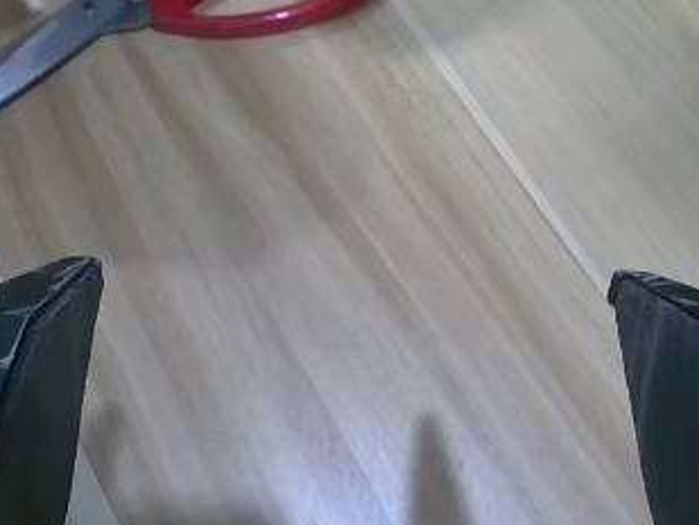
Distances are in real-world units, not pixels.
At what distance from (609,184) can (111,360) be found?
0.471 feet

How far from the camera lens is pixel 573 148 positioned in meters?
0.259

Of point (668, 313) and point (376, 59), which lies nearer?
point (668, 313)

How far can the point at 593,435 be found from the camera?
0.749ft

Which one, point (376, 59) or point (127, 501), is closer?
point (127, 501)

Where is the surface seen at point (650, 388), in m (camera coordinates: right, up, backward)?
(0.038, -0.016, -0.116)

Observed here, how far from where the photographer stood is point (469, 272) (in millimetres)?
242

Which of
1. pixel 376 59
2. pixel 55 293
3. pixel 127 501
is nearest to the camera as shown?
pixel 55 293

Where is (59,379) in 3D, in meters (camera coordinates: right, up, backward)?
(-0.034, -0.014, -0.105)

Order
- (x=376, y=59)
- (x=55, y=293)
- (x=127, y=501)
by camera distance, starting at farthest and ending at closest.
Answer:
(x=376, y=59) → (x=127, y=501) → (x=55, y=293)

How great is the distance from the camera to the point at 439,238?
246mm

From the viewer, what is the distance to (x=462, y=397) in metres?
0.230

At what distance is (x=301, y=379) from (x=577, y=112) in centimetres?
11.2

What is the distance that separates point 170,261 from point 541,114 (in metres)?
0.114

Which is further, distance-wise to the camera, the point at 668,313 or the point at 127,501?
the point at 127,501

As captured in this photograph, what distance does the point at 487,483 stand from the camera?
0.222 meters

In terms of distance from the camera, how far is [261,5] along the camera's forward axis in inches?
10.66

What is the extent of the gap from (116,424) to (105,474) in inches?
0.48

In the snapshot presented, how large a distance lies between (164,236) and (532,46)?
12.3 cm

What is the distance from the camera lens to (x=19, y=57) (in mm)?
252

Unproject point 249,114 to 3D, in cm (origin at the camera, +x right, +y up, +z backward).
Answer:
(-2.9, 4.3, -25.6)

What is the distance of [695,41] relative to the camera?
0.903ft

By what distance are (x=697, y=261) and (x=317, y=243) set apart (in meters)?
0.102
